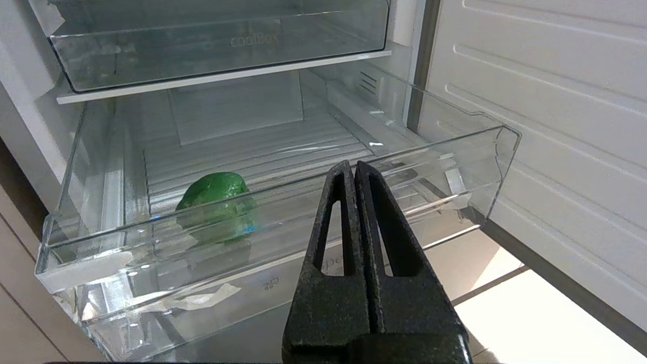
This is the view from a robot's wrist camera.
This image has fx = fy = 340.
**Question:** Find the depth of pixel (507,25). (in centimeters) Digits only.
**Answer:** 34.8

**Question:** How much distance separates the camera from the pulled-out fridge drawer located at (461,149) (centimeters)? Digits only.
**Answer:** 34.4

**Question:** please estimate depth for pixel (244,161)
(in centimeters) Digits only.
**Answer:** 52.2

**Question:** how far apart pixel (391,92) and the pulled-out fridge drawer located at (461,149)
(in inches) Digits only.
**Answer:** 7.8

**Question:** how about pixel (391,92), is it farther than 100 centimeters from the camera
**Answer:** no

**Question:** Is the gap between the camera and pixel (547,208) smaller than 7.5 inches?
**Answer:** no

